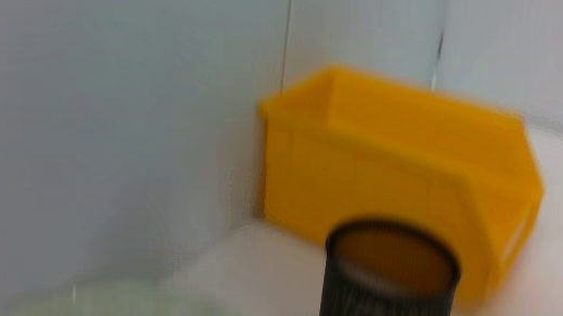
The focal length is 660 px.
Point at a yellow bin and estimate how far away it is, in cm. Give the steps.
Position in the image: (363, 145)
Endpoints: (266, 148), (534, 222)
Span in pixels = sqrt((534 - 266)^2 + (222 - 148)^2) = 278 px
Actual span ≈ 23.3 cm
Depth = focal length * actual span / span in pixels = 660 * 23.3 / 278 = 55.3 cm
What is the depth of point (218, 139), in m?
0.559
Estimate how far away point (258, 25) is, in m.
0.557
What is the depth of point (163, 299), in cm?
43.4
